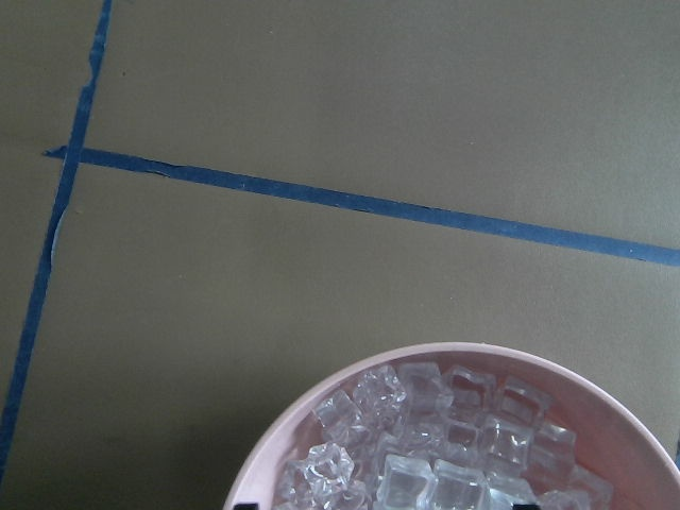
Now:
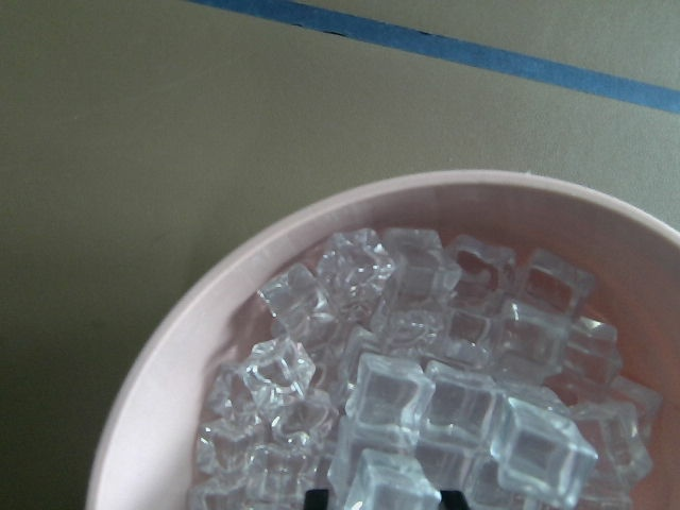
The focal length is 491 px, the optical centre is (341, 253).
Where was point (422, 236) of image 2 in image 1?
[426, 367]
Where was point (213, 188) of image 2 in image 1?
[276, 324]
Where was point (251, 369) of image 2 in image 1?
[309, 467]
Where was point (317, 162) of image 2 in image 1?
[351, 302]
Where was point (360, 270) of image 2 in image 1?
[382, 398]
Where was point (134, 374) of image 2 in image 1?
[240, 476]
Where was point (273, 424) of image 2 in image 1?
[325, 507]
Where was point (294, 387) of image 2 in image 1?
[340, 480]
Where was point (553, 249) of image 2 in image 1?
[519, 377]
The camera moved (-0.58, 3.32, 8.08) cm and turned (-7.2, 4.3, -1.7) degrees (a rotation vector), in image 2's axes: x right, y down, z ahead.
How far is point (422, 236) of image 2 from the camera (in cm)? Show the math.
In image 1: (426, 367)
Lens distortion: small
With the camera's turn undone = (426, 367) rotated by (7.2, -4.3, 1.7) degrees = (385, 305)
Shift in y = 305 - 236 = 69 px
Pixels from centre = 305 - 253 = 52 px
Depth = (focal length × move down - pixels from centre × move ahead) / shift = (491 × 3.32 - 52 × 8.08) / 69 = (1630.12 - 420.16) / 69 = 1209.96 / 69 = 17.5 cm
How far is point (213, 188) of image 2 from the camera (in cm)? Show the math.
In image 1: (276, 324)
Lens distortion: small
With the camera's turn undone = (276, 324) rotated by (7.2, -4.3, 1.7) degrees = (238, 260)
Shift in y = 260 - 188 = 72 px
Pixels from centre = 260 - 253 = 7 px
Depth = (focal length × move down - pixels from centre × move ahead) / shift = (491 × 3.32 - 7 × 8.08) / 72 = (1630.12 - 56.56) / 72 = 1573.56 / 72 = 21.9 cm
